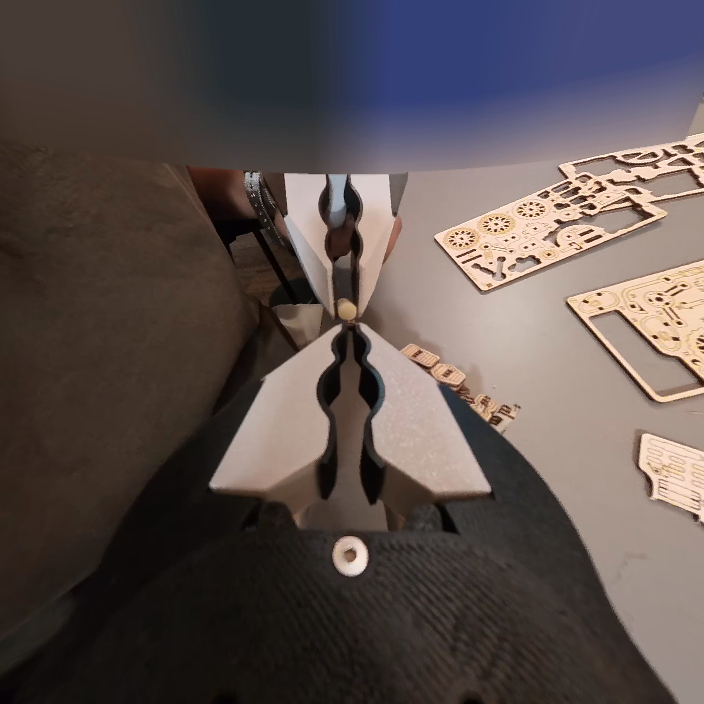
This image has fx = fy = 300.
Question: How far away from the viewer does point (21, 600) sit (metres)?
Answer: About 0.112 m

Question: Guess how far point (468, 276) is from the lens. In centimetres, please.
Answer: About 26.2 cm

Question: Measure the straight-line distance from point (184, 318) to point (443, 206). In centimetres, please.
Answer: About 28.7 cm

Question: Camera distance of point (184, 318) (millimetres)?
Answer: About 187 mm

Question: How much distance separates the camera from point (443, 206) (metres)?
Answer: About 0.327 m

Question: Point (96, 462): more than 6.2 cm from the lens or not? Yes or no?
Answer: Yes

